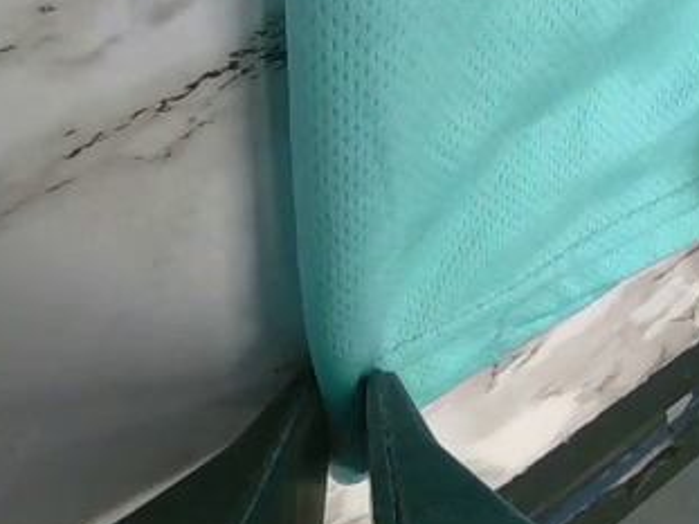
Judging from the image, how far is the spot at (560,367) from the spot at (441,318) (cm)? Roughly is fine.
About 9 cm, straight-line.

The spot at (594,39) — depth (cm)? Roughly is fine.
The camera is 13 cm from the spot at (594,39).

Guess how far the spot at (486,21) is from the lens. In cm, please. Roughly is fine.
The camera is 11 cm from the spot at (486,21).

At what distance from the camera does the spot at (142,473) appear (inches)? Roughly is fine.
5 in from the camera.

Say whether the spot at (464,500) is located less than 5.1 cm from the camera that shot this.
No.

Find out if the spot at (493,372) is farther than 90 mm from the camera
Yes.

